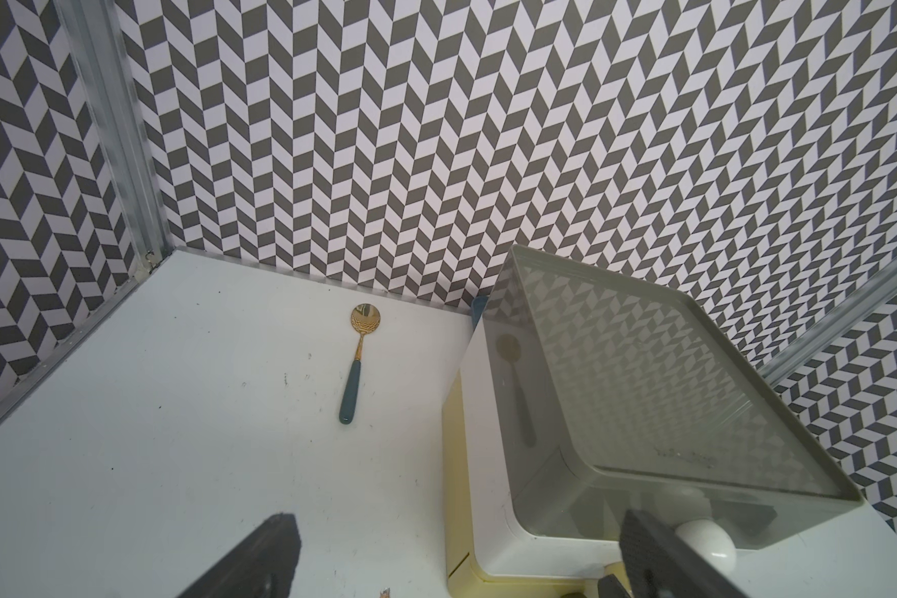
<question>I want a half-size crop that includes the white knob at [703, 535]. Which half do I discard, right or left?
1. left 2. right</question>
<answer>1.</answer>
<question>In which direction, left or right, would the white knob travel across the frame if it were taken away from the middle?
1. right 2. left</question>
<answer>1.</answer>
